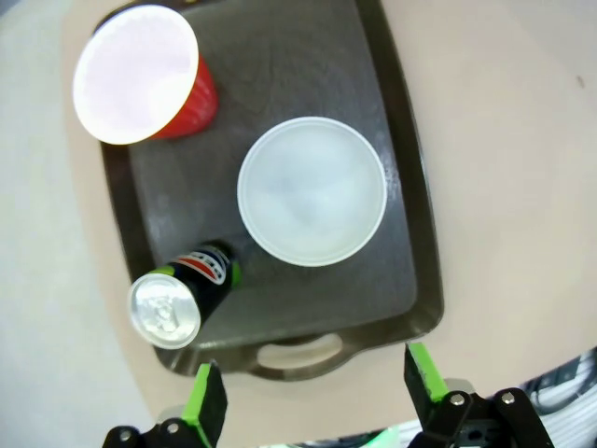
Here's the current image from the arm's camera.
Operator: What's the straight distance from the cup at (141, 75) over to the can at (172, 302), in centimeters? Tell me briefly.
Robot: Straight line: 14.5 cm.
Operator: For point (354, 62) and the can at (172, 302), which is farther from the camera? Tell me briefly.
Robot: Point (354, 62) is deeper.
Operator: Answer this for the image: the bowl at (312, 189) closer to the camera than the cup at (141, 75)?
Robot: Nope
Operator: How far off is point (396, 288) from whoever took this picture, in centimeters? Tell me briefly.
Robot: I'd say 30.9 cm.
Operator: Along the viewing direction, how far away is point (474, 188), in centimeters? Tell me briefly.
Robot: Approximately 30.0 cm.
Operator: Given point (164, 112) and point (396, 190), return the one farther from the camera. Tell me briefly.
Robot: Point (396, 190).
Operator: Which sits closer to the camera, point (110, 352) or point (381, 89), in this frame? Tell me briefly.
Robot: Point (381, 89), by the look of it.
